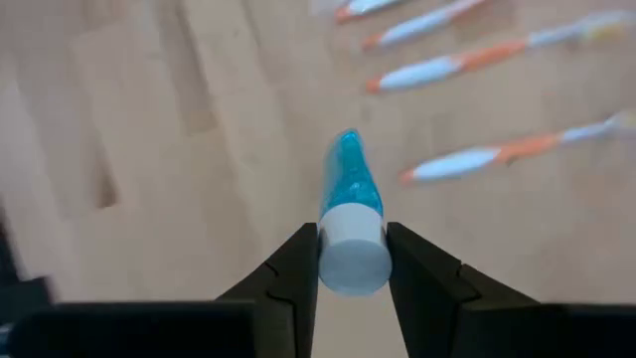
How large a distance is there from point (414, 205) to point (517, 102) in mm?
108

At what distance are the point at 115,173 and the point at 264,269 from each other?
9.24 inches

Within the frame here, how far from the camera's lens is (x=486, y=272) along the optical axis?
239 mm

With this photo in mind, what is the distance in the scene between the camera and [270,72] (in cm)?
24.4

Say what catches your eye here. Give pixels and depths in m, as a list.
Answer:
- blue toothpaste tube (350,184): 0.118 m

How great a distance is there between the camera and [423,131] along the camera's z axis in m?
0.238

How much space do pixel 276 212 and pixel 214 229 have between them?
0.051 meters

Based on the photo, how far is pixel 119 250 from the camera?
25.0 cm

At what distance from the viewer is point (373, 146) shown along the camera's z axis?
0.791 feet

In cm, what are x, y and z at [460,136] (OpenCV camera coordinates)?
(10.5, -3.2, 23.7)

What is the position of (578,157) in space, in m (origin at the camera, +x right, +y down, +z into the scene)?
(0.194, -0.017, 0.236)

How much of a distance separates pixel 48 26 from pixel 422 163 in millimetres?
313

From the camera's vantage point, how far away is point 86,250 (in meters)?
0.251

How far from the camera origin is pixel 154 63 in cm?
24.7

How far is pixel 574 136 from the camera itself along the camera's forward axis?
23.5cm
